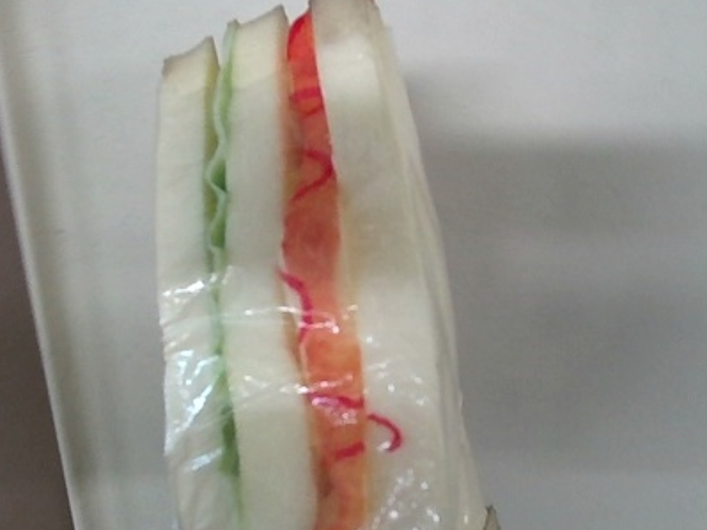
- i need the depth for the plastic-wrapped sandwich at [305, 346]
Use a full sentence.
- The z-distance from the camera to the plastic-wrapped sandwich at [305, 346] is 0.106 m.
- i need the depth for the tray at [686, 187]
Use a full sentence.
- The z-distance from the camera to the tray at [686, 187] is 0.226 m.
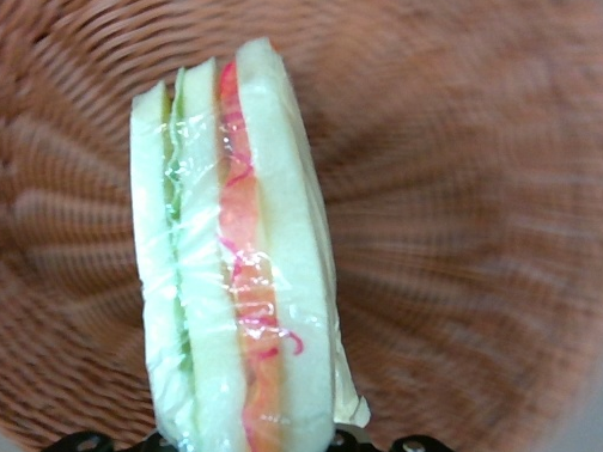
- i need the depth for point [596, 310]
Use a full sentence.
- The z-distance from the camera to point [596, 310] is 0.163 m.
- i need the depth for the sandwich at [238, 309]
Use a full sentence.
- The z-distance from the camera to the sandwich at [238, 309] is 0.106 m.
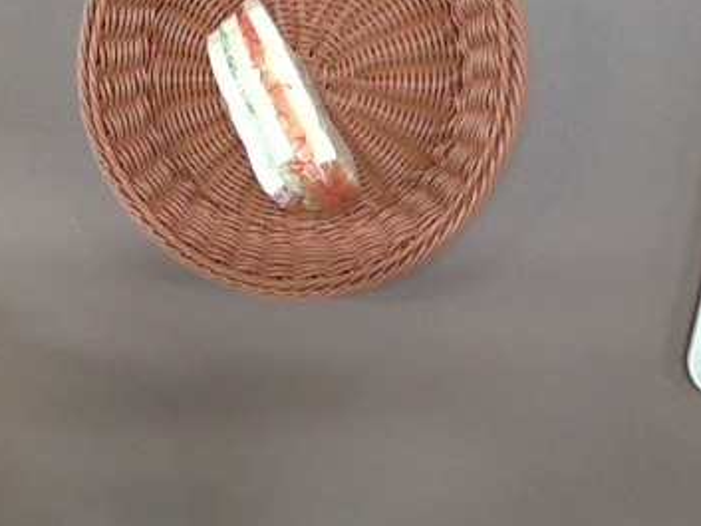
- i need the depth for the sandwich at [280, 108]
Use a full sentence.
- The z-distance from the camera to the sandwich at [280, 108] is 0.474 m.
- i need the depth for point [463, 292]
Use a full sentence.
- The z-distance from the camera to point [463, 292] is 0.597 m.
